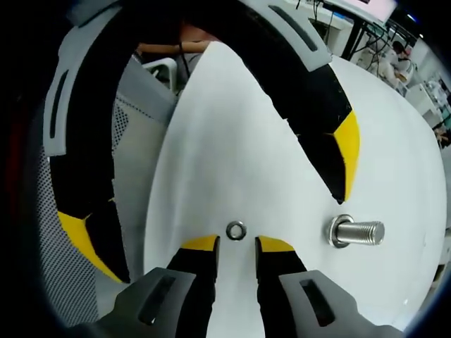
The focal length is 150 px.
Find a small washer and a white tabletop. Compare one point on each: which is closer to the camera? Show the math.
Small washer: pixel (235, 230), depth ≈ 13.4 cm
White tabletop: pixel (212, 127), depth ≈ 16.8 cm
Depths: 13.4 < 16.8
Answer: small washer
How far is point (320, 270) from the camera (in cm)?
11.2
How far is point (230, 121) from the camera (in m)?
0.169
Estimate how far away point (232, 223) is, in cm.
13.6
